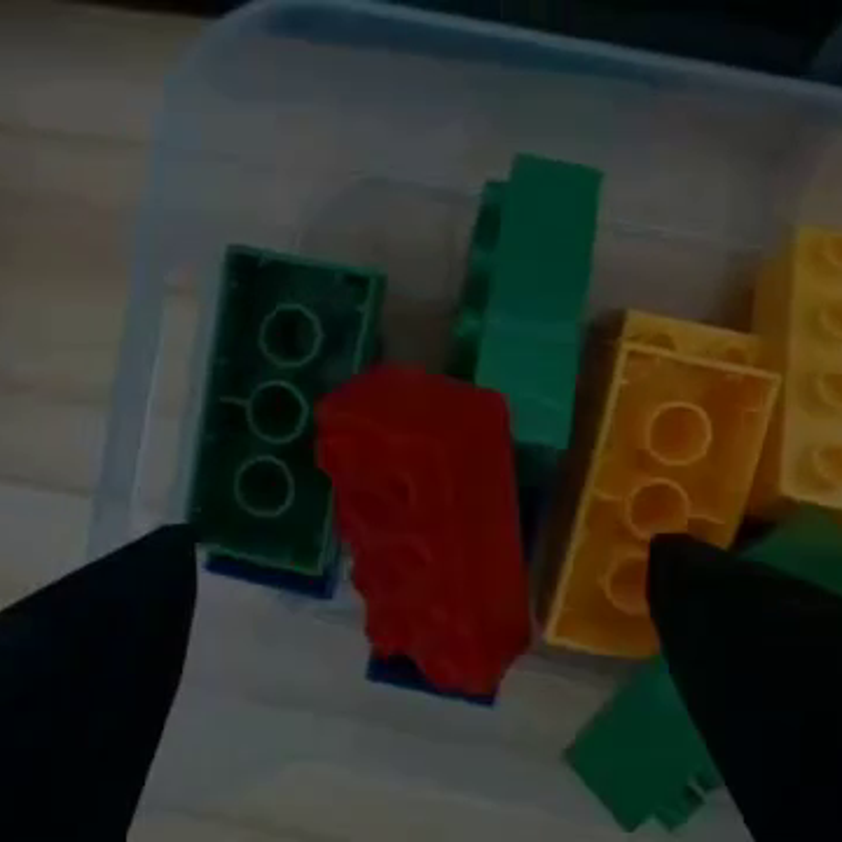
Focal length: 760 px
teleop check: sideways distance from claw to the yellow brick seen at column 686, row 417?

The lateral shift required before the jaws line up with the yellow brick seen at column 686, row 417 is 2.2 inches to the right.

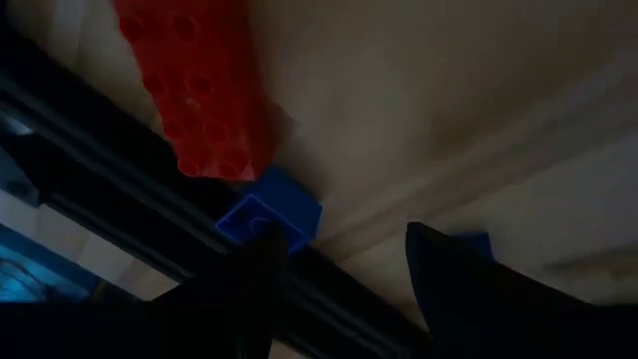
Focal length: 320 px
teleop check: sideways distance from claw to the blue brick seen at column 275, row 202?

The lateral shift required before the jaws line up with the blue brick seen at column 275, row 202 is 1.1 inches to the left.

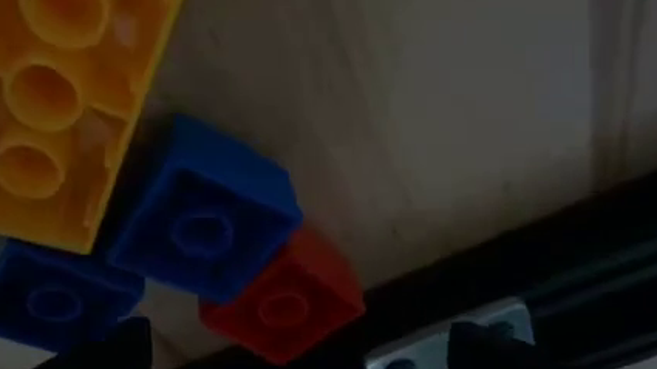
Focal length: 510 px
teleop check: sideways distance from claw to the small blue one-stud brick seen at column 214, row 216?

The lateral shift required before the jaws line up with the small blue one-stud brick seen at column 214, row 216 is 0.8 inches to the left.

